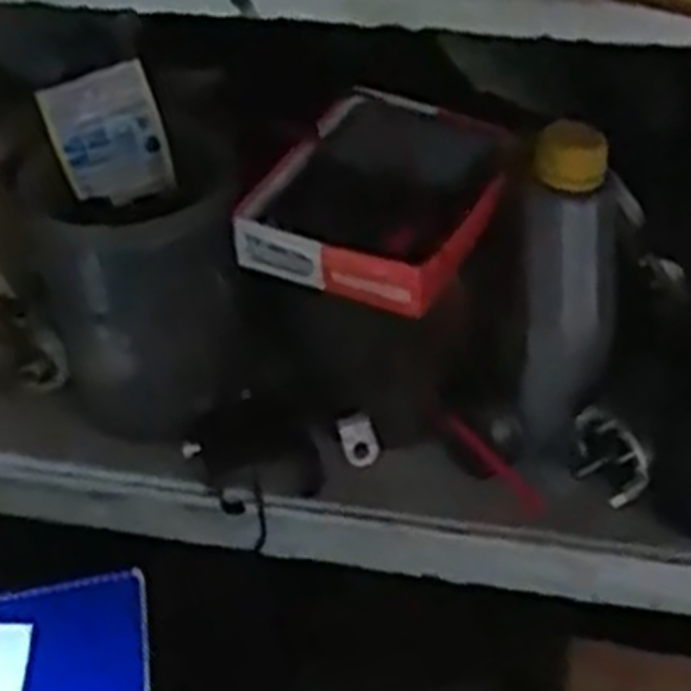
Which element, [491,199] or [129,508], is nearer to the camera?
[491,199]

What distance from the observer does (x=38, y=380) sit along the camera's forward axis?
86.7 cm

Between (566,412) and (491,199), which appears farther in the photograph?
(566,412)

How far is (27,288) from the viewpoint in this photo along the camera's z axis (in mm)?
835

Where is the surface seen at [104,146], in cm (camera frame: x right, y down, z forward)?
(-15.3, -12.7, 80.9)

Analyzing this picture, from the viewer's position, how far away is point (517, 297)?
78.9cm

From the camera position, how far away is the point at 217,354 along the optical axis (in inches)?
32.15

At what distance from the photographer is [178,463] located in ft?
2.659

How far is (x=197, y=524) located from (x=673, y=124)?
0.450 meters

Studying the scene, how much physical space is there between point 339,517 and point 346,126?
0.248 metres

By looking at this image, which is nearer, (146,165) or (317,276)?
(317,276)

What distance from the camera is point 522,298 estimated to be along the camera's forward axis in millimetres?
790

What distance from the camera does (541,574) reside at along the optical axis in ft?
2.561

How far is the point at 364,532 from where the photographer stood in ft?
2.550

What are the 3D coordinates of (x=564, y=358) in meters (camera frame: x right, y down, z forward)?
(0.138, 0.008, 0.783)

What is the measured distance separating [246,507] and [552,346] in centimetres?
22.0

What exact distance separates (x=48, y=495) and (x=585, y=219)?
393 millimetres

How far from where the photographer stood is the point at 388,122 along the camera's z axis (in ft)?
2.656

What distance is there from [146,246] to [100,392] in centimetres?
13.8

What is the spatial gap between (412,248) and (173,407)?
228 millimetres

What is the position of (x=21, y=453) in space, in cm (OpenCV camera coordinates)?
(-21.8, 7.3, 85.8)
